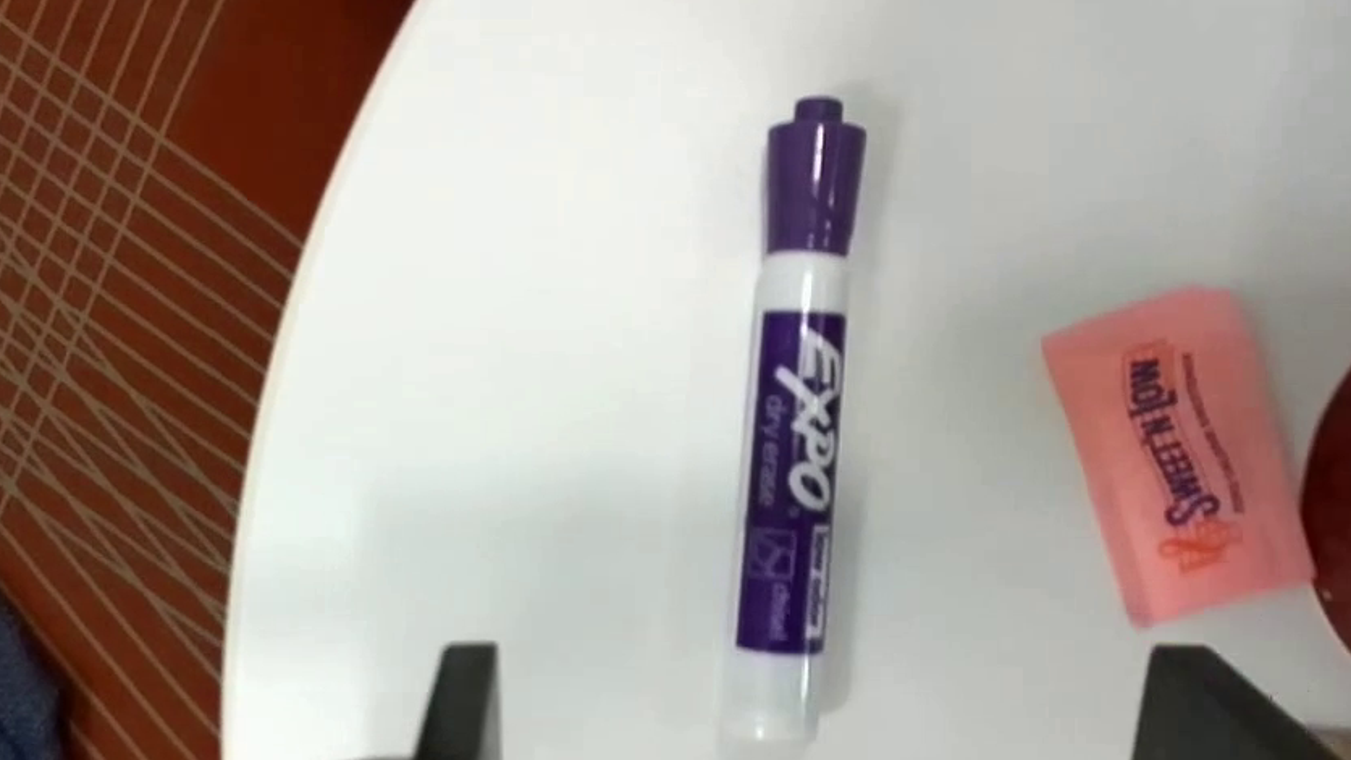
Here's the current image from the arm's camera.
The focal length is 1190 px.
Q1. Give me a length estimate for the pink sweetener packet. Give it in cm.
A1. 6.0

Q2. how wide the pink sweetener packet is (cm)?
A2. 3.6

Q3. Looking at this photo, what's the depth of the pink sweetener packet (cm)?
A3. 22.0

